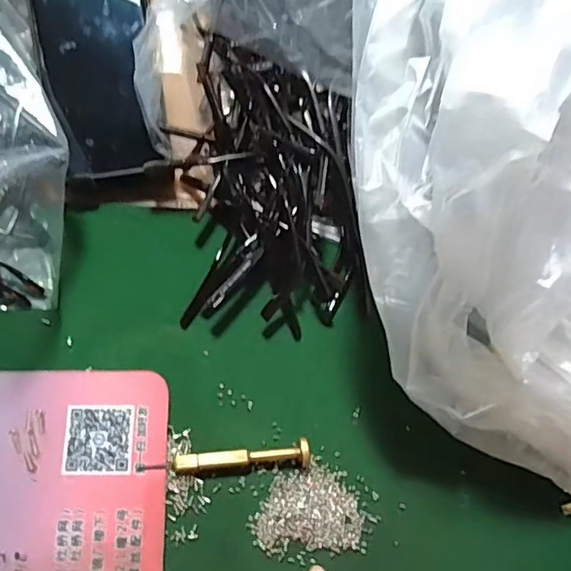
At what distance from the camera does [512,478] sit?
313 millimetres

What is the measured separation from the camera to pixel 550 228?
9.49 inches

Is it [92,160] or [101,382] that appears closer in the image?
[101,382]

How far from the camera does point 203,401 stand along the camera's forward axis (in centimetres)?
31.0

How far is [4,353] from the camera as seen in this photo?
1.019 ft

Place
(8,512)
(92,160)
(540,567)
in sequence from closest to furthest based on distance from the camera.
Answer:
(8,512) < (540,567) < (92,160)

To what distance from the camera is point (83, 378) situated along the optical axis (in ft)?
1.012

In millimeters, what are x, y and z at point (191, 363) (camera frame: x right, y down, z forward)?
(-58, 48, 319)

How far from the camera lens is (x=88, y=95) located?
1.123 ft

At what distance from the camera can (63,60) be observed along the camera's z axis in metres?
0.341

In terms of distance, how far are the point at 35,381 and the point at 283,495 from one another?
162 millimetres

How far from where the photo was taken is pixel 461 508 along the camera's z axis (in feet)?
1.006

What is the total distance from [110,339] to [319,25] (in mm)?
210

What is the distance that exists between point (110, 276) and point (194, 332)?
6.6 cm

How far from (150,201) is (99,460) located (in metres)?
0.171

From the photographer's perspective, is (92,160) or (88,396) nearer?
(88,396)

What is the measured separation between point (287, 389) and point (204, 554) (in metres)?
0.103

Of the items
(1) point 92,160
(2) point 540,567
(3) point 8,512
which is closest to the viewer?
(3) point 8,512

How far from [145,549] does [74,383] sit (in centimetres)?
10.4

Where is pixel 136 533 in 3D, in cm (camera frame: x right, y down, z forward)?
(-8.1, 13.5, 27.5)

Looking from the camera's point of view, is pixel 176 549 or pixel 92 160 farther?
pixel 92 160

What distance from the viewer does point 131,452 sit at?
0.952 feet

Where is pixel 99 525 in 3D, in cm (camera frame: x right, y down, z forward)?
(-10.2, 13.1, 27.4)
